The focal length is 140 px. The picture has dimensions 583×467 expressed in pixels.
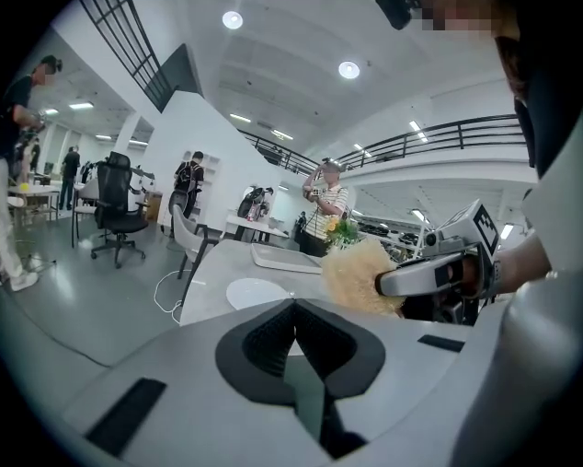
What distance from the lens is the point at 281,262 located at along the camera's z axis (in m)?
0.520

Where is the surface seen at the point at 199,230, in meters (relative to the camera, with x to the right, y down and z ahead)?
(-0.946, -0.026, 1.269)

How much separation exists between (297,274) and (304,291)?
0.127 meters

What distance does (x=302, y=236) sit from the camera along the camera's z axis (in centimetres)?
141.8

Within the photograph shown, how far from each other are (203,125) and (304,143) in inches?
159.14

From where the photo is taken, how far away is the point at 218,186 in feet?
9.775

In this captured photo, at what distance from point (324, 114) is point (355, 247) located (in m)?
6.194

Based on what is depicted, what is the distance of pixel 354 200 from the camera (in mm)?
3473

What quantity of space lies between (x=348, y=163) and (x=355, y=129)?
1409 millimetres

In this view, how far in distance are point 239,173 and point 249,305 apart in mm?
3535

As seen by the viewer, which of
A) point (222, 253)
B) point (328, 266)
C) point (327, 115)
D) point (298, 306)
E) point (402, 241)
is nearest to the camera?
point (298, 306)

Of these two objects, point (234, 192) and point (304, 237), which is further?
point (234, 192)

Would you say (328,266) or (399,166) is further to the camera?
(399,166)

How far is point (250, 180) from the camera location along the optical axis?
3331mm

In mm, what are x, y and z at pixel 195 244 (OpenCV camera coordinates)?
(-690, 81, 881)

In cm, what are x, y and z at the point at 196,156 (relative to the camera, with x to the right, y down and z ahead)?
(-215.8, -174.7, 253.2)

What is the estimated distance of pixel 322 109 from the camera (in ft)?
13.133

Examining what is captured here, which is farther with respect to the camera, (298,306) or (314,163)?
(314,163)

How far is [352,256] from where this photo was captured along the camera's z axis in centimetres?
14.0

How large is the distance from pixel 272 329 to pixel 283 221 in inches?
200.26

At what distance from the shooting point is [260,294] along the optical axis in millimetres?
315

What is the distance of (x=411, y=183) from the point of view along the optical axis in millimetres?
2187

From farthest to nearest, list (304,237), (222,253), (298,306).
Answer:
(304,237) → (222,253) → (298,306)
